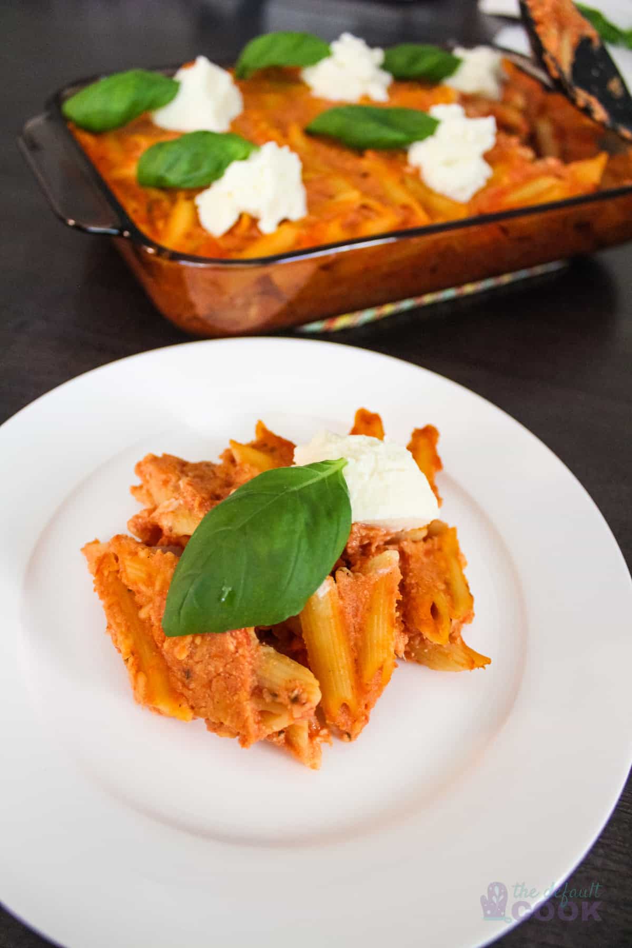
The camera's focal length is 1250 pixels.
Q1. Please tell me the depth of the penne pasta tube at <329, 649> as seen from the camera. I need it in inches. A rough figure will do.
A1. 15 in

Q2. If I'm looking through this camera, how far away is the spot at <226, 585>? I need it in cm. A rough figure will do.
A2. 36 cm

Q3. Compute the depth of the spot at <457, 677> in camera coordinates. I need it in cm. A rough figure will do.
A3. 41 cm

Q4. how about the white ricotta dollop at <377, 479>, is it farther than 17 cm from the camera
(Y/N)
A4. Y

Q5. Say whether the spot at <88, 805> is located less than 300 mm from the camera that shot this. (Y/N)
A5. N

